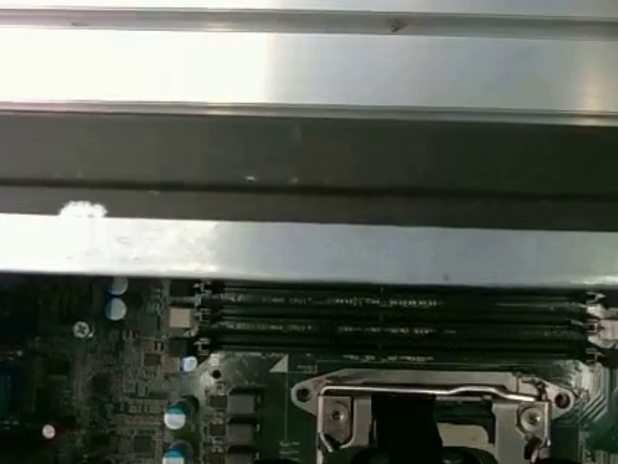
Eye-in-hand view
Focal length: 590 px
Measured in 3D, the distance from the point at [589, 69] to the cover at [336, 419] is 17.2 cm.
The depth of the point at [345, 197] is 6.6 cm.
The range from the camera to the cover at [336, 419] is 21.0 cm.
From the viewpoint of this photo, the point at [209, 328] is 21.5 cm away.
The z-distance from the camera to the point at [5, 398] is 22.1 cm.
Along the camera's viewing axis, the point at [535, 8] is 23.0 cm out.
The camera sees the point at [417, 8] at a depth of 23.5 cm.
